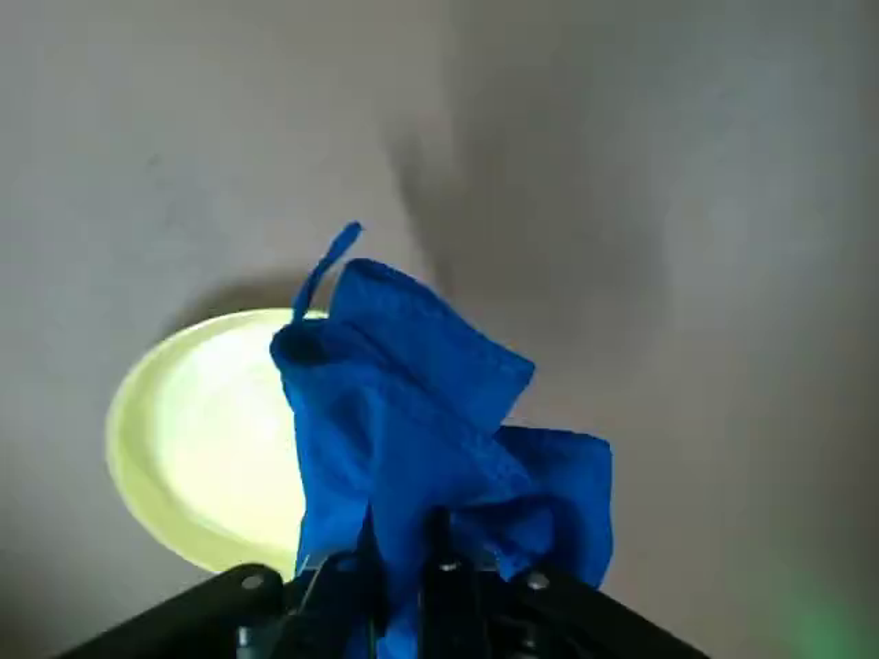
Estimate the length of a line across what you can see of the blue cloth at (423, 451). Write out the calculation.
Actual size ≈ 7.3 cm
Edge pixels: (314, 555), (523, 358)
Apparent size = √((523 − 314)² + (555 − 358)²) = 287 px
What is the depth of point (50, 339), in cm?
25.5
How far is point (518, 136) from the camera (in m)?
0.226
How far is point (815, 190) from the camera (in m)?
0.244
